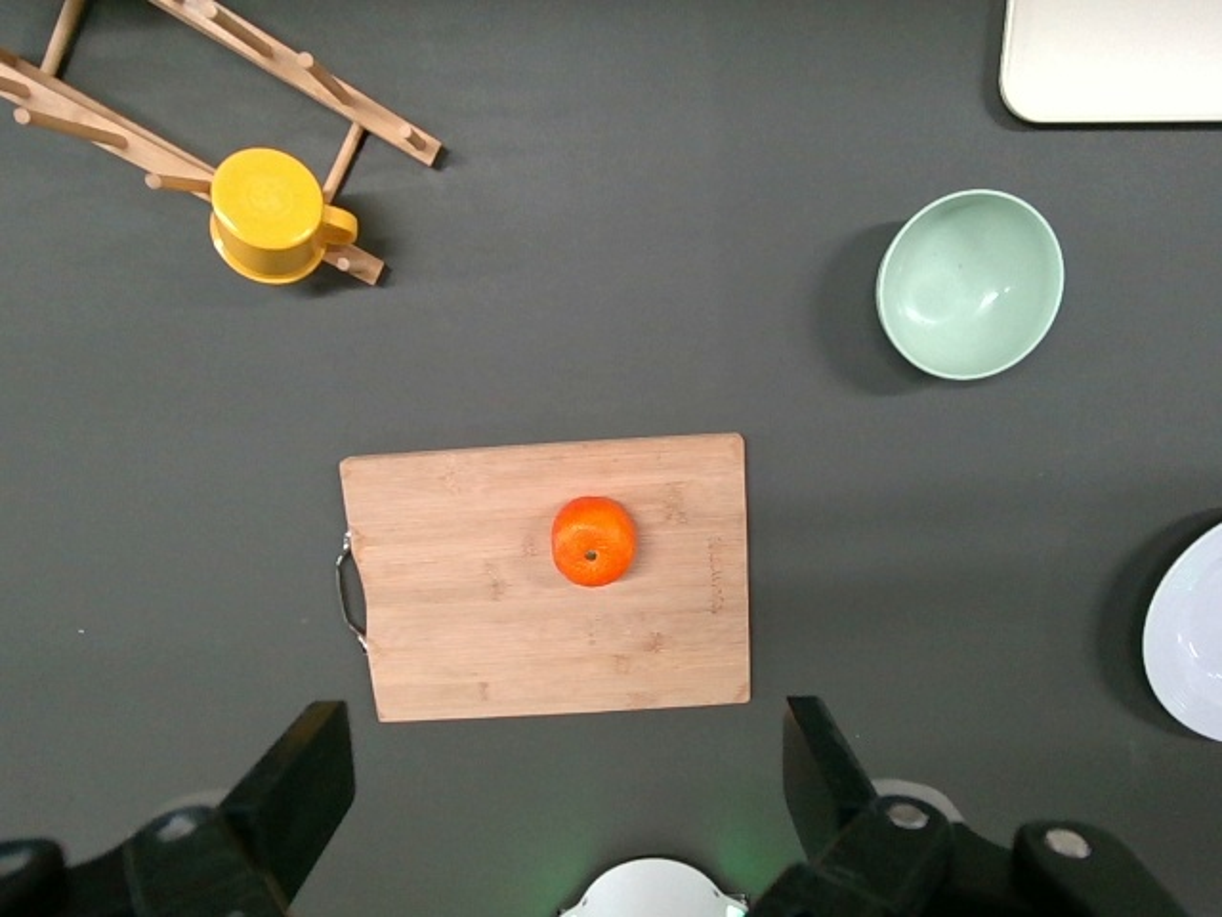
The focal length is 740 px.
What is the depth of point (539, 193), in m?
0.57
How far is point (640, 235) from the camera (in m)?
0.58
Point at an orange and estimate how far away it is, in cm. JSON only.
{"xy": [592, 530], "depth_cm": 56.1}
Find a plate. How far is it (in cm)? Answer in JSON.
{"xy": [1180, 640], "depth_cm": 62.7}
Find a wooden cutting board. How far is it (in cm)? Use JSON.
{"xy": [478, 631], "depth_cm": 63.5}
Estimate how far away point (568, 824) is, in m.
0.68
